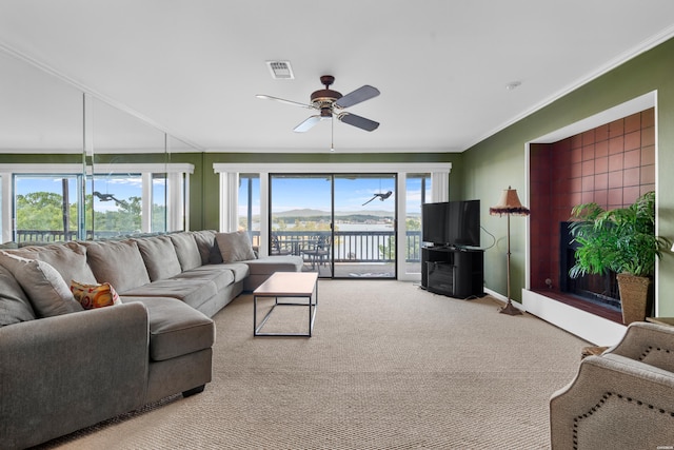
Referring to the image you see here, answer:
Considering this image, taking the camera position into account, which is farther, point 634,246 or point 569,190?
point 569,190

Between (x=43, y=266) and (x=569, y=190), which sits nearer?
(x=43, y=266)

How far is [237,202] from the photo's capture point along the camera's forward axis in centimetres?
572

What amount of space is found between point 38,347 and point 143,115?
3.26 m

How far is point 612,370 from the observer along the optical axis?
1.04 meters

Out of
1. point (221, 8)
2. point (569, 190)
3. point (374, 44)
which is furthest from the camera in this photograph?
point (569, 190)

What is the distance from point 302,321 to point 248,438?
174cm

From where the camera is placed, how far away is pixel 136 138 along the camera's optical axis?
3959 mm

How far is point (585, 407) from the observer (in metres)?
1.11

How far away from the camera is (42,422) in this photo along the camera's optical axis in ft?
4.74

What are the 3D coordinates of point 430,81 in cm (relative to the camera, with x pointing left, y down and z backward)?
(-84, -130, -288)

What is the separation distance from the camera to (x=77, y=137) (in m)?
3.01

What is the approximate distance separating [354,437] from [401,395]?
493mm

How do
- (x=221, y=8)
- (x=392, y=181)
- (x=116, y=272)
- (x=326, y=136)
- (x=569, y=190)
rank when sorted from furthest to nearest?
1. (x=392, y=181)
2. (x=326, y=136)
3. (x=569, y=190)
4. (x=116, y=272)
5. (x=221, y=8)

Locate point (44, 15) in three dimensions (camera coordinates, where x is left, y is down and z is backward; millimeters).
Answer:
(1783, -1279, -1937)

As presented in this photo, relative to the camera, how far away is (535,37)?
85.4 inches

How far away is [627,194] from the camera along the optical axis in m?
2.91

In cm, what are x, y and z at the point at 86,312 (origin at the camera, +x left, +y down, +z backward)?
(127, 45, -162)

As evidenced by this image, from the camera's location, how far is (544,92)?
3.15 metres

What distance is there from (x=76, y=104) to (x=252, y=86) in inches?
65.2

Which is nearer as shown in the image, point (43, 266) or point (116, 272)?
point (43, 266)

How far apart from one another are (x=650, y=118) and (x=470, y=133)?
7.14 feet

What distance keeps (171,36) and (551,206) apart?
423 cm
